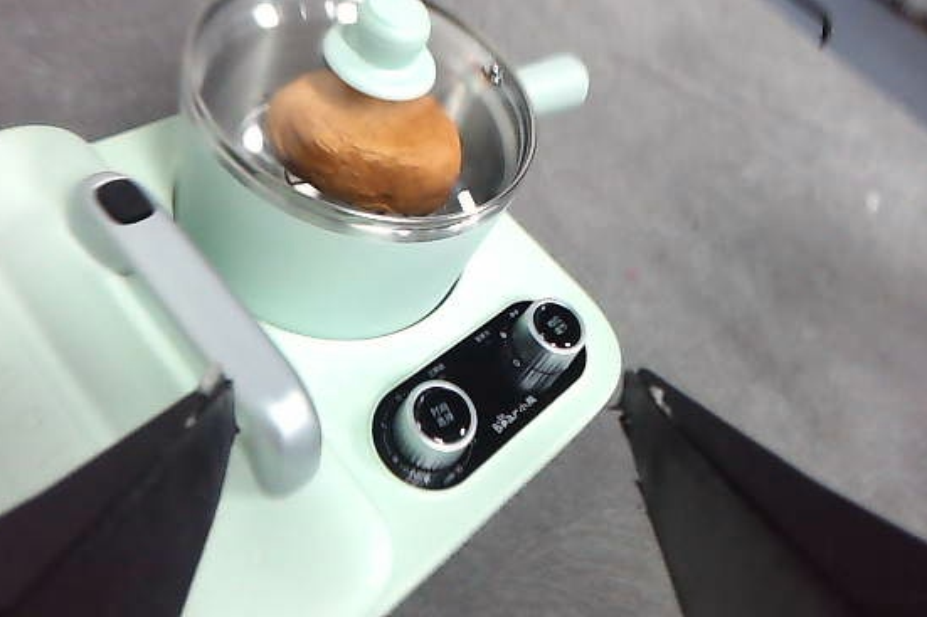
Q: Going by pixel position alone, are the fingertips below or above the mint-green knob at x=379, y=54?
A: Below.
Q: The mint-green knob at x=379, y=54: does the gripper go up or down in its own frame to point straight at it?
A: Up.
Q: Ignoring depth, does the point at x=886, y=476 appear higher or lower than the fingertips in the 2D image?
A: Lower.
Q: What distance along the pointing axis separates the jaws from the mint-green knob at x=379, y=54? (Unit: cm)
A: 21.1 centimeters.
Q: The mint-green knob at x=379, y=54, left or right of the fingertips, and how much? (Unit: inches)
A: 0.9 inches left.
